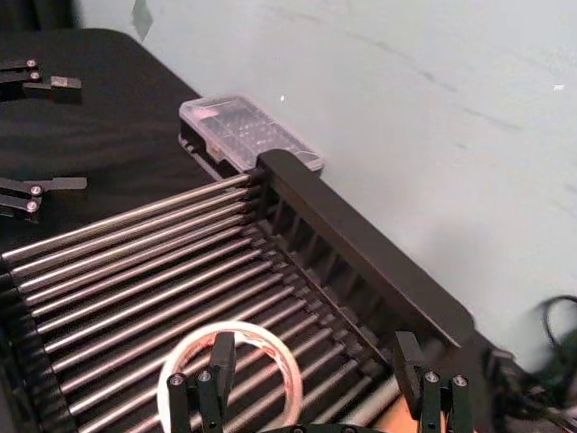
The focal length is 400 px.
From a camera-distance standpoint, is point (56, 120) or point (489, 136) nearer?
point (489, 136)

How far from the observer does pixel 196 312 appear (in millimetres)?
312

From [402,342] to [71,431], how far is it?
20.1 centimetres

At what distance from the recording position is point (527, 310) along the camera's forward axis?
30.7 cm

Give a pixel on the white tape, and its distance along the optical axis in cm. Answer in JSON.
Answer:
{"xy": [244, 332], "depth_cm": 28.8}

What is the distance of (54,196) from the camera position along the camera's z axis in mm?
241

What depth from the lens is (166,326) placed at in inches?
11.83

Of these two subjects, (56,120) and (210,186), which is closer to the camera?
(210,186)

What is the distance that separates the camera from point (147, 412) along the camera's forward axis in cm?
25.1

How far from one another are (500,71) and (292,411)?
0.884 feet

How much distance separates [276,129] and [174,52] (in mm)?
271

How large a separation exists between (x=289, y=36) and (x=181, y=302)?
0.290 m

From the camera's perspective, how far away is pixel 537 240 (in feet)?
0.930

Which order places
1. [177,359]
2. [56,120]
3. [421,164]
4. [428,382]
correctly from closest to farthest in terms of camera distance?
[428,382]
[177,359]
[421,164]
[56,120]

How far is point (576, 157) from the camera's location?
24.7 centimetres

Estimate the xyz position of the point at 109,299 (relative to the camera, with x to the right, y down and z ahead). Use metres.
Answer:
(-0.135, 0.063, 0.299)

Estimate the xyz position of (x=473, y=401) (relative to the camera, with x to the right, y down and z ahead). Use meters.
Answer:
(0.146, 0.147, 0.301)

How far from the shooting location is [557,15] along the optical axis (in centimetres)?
23.4
